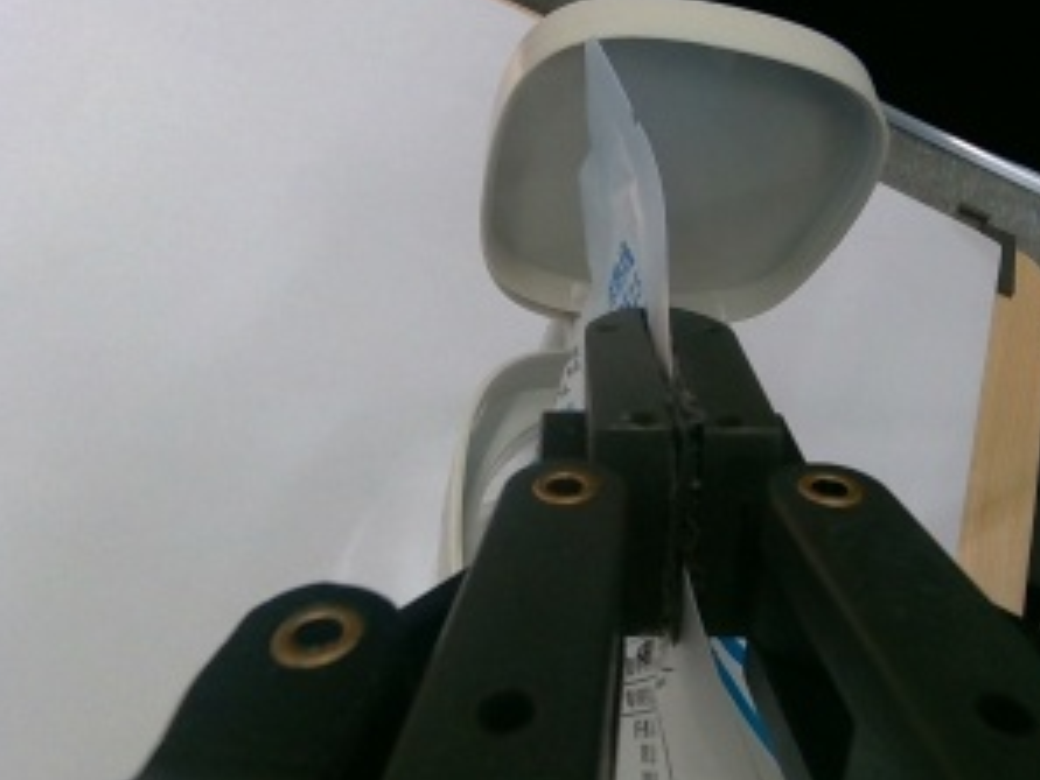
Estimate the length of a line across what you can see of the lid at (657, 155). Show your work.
Actual size ≈ 7.3 cm
Endpoints: (493, 149), (881, 165)
Size in pixels = √((881 - 493)² + (165 - 149)²) = 388 px
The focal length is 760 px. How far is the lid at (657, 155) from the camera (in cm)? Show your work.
Distance = focal length × actual size / size in pixels = 760 × 7.3 / 388 = 14.3 cm
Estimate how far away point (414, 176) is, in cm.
32.5
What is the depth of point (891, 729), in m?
0.054
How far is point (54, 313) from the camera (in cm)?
26.0
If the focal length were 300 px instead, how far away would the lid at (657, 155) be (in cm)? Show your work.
Distance = focal length × actual size / size in pixels = 300 × 7.3 / 388 = 5.6 cm
